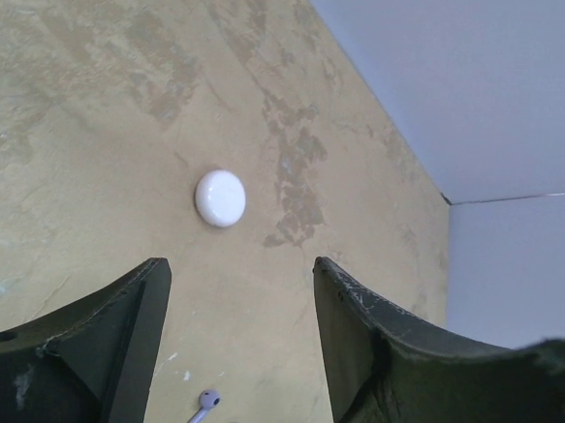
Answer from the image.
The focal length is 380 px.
Would the gripper have to move left or right to meet the tiny lilac curved earbud @ (210, 397)?
left
